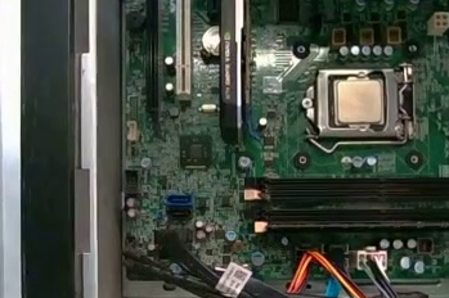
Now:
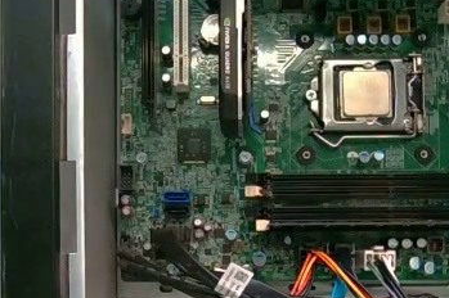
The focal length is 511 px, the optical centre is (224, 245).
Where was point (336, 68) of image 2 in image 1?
[331, 78]
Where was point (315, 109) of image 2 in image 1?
[311, 117]
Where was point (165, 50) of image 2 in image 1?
[168, 61]
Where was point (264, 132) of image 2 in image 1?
[262, 139]
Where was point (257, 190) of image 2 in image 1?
[256, 194]
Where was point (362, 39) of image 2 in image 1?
[355, 50]
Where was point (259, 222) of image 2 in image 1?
[257, 224]
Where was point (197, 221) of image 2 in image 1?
[199, 223]
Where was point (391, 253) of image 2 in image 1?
[383, 253]
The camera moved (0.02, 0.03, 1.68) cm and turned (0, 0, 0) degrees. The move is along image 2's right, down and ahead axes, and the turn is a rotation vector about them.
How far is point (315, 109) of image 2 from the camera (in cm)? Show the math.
Match in image 1: (311, 117)
Lens distortion: small
Without the rotation = (311, 117) rotated by (0, 0, 0) degrees = (311, 117)
Shift in y = 117 - 109 = 8 px, too small to triangulate
Depth by eye ~ 32.5 cm
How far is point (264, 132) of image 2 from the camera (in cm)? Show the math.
Match in image 1: (262, 139)
Lens distortion: small
Without the rotation = (262, 139) rotated by (0, 0, 0) degrees = (262, 139)
Shift in y = 139 - 132 = 7 px, too small to triangulate
Depth by eye ~ 32.6 cm
